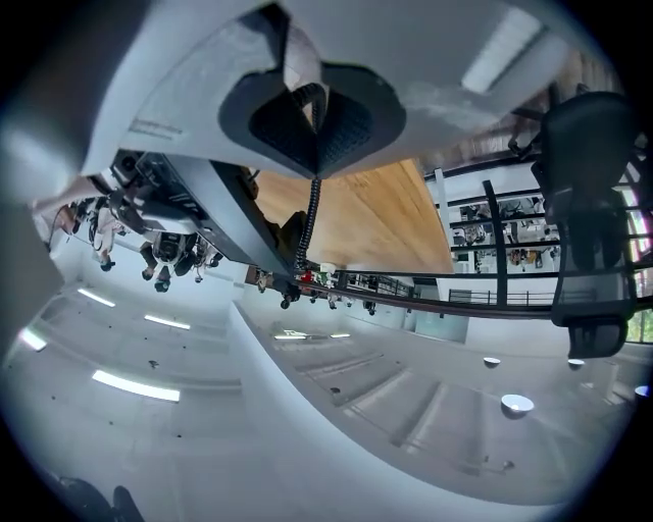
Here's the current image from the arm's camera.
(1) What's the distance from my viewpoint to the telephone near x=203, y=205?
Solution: 11.8cm.
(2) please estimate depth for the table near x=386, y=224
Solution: 48.3cm.
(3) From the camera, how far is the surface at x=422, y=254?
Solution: 65.2cm.
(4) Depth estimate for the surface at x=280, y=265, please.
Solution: 18.2cm.
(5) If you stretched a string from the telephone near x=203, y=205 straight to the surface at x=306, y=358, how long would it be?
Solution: 590.9cm.
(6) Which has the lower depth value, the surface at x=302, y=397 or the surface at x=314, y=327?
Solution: The surface at x=302, y=397.
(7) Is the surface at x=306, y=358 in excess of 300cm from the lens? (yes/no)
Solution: Yes.
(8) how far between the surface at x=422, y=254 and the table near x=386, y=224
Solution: 32.0cm.
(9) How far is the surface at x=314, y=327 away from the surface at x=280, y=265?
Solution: 693.7cm.
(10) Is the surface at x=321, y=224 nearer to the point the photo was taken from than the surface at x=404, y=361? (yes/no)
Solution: Yes.
